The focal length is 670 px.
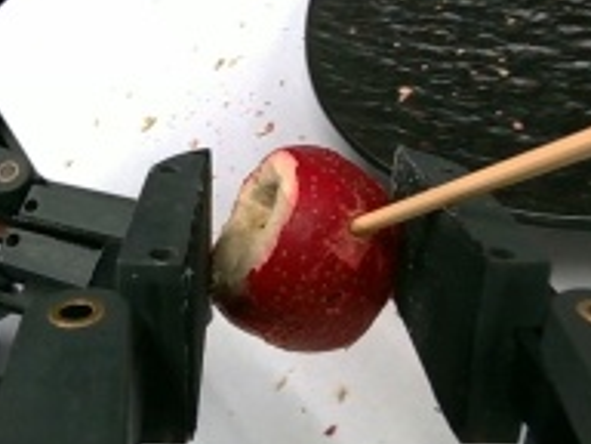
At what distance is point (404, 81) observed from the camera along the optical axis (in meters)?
0.20

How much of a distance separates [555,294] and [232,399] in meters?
0.14

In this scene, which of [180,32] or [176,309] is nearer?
[176,309]

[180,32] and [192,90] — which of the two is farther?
[180,32]

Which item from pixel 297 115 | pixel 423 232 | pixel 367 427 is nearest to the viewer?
pixel 423 232

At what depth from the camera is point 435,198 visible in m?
0.09

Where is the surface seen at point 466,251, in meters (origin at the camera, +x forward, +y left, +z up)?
(0.080, -0.020, -0.003)

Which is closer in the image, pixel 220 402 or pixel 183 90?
pixel 220 402

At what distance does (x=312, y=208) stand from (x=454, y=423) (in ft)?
0.10

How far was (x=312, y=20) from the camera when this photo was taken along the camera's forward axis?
0.23 meters

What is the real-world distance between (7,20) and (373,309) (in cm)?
47.5

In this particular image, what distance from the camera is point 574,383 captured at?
66mm

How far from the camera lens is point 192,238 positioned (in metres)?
0.08

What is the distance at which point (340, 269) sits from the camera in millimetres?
91

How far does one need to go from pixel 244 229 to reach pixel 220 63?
212 mm

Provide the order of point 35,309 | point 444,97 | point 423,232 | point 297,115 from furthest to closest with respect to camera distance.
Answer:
point 297,115, point 444,97, point 423,232, point 35,309

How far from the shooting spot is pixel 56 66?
384mm

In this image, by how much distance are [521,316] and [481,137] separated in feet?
0.35

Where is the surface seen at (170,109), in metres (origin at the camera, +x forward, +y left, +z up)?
(0.292, 0.056, 0.050)

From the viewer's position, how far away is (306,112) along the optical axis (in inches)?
9.56

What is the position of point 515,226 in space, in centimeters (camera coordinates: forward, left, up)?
(8.2, -2.6, 0.0)

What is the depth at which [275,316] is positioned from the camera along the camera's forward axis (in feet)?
0.30

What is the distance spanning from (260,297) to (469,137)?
10.5 centimetres
